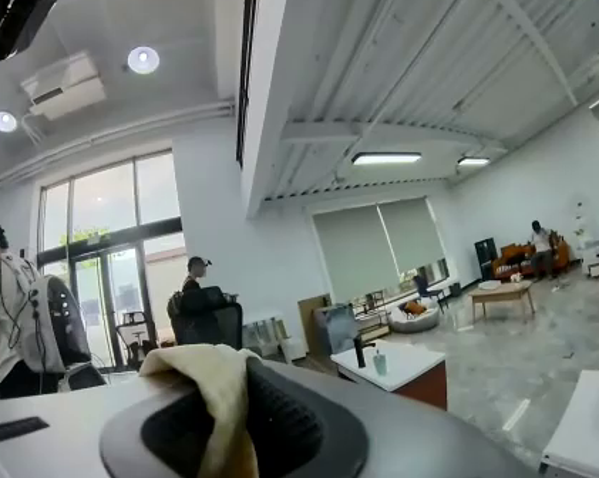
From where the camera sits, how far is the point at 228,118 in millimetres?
4191

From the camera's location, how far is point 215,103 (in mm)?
3743

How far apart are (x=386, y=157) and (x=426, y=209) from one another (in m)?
3.256

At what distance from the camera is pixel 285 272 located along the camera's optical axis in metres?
3.686

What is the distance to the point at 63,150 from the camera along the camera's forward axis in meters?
2.571

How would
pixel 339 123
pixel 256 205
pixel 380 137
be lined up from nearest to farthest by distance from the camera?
pixel 339 123
pixel 380 137
pixel 256 205

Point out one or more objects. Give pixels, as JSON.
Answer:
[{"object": "garment", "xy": [232, 417]}]

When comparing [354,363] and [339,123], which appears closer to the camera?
[354,363]

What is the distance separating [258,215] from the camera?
3.812m

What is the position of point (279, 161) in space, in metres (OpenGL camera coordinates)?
(-0.238, 1.039, -2.820)

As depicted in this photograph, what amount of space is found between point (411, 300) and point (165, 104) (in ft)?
20.604

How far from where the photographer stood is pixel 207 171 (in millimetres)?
3738

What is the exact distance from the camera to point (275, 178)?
323.6 centimetres

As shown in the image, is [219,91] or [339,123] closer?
[339,123]

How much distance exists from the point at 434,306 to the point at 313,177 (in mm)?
3095

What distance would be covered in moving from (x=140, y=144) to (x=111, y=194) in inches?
48.46

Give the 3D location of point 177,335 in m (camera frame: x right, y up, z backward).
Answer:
(-0.813, -0.668, -1.222)

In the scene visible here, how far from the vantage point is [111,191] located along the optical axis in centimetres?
336.2
